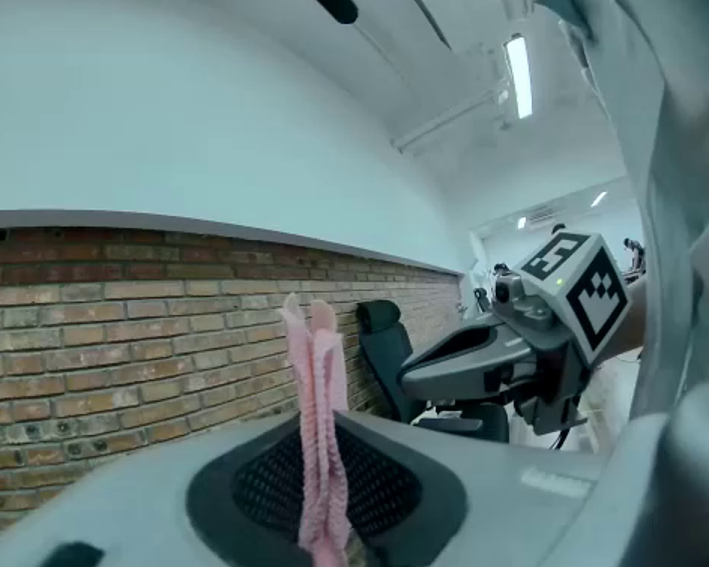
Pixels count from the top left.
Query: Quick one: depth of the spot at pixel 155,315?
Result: Maybe 0.5 m.
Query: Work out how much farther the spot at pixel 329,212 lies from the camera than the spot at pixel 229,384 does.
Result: The spot at pixel 329,212 is farther by 0.4 m.
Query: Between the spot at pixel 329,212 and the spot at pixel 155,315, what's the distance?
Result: I'd say 0.8 m.
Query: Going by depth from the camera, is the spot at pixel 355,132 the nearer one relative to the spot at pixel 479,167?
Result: Yep.
